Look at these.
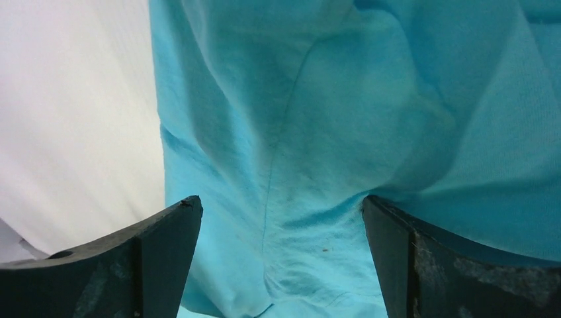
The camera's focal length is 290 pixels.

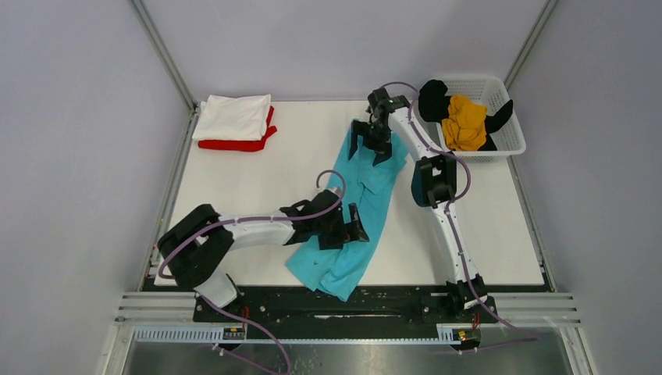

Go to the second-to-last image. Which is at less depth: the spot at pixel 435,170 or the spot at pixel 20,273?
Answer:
the spot at pixel 20,273
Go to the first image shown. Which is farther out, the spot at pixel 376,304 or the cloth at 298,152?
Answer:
the spot at pixel 376,304
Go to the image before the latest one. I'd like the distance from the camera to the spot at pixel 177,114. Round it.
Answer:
0.14 m
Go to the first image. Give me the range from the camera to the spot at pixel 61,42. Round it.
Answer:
0.15 m
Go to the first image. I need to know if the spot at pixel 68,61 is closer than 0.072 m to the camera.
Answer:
nope
